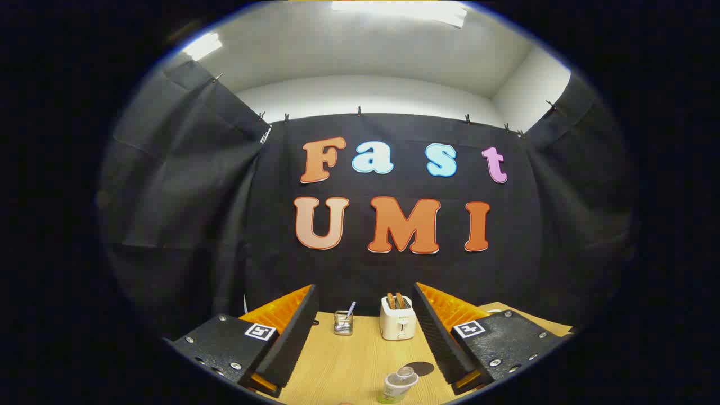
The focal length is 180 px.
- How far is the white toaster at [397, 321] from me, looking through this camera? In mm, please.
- About 527 mm
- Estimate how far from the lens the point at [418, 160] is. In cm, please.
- About 100.9 cm
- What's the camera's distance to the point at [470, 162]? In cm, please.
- About 101.6 cm
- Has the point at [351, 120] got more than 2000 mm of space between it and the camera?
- No
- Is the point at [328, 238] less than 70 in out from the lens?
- Yes
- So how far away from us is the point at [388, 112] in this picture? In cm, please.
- About 117.4 cm
